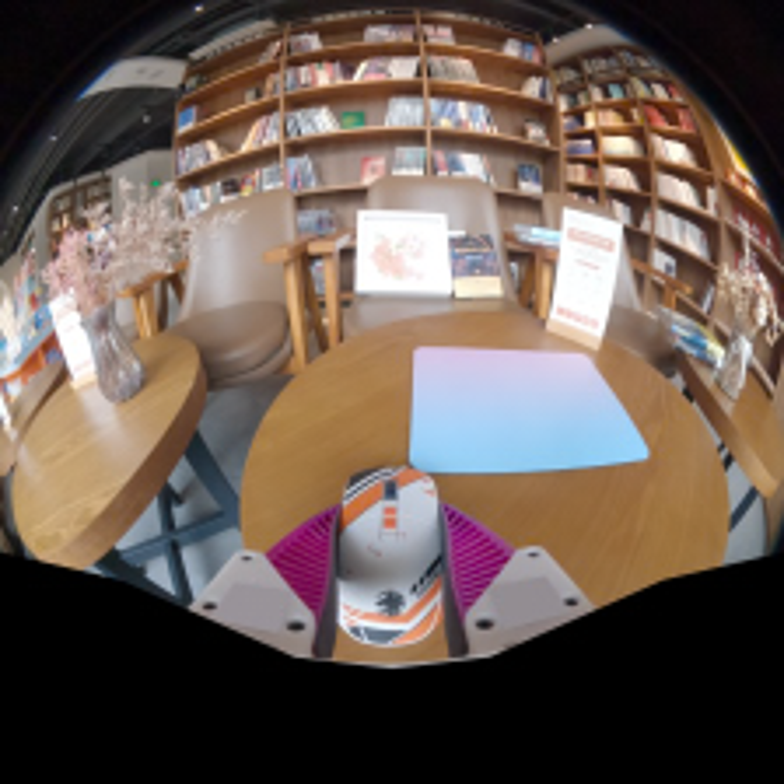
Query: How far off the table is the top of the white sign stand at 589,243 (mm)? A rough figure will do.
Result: It reaches 197mm.
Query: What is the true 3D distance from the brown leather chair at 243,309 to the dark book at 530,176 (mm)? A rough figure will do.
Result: roughly 1864mm
